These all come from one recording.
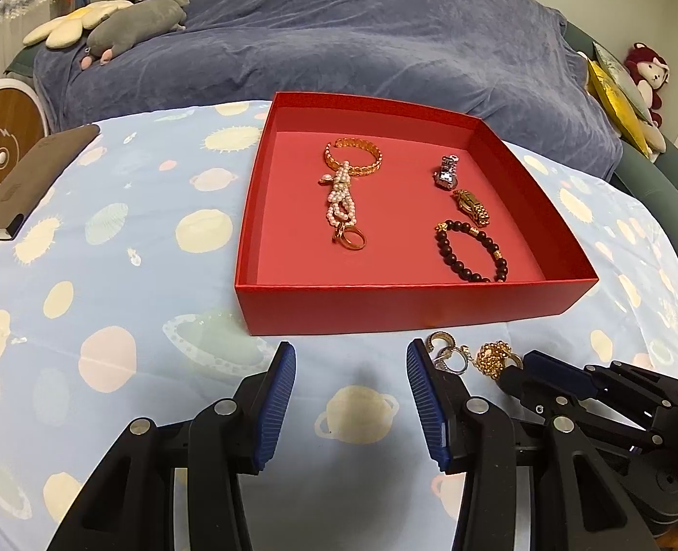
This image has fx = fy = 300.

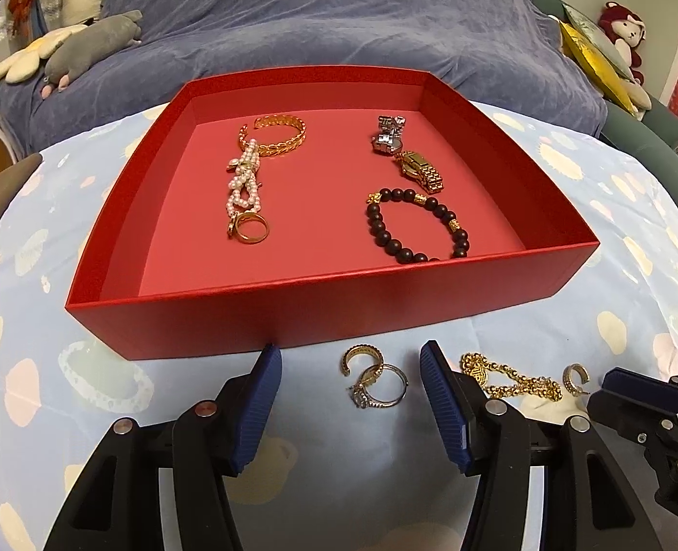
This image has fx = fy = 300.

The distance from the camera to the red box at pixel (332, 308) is 104 mm.
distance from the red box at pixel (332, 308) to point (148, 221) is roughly 132 mm
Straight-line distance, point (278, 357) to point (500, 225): 162 mm.
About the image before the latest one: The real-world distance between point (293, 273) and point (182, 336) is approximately 81 mm.
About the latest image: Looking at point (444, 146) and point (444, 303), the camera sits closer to point (444, 303).
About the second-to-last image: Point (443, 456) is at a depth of 62 mm.
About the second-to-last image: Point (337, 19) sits 778 mm from the camera.
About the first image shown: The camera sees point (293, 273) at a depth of 192 mm.
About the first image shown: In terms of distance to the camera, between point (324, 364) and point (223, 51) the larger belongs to point (223, 51).
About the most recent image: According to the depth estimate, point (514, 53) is 695 mm from the camera.
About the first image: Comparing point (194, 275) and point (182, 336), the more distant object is point (194, 275).
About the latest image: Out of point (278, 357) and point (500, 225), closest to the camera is point (278, 357).
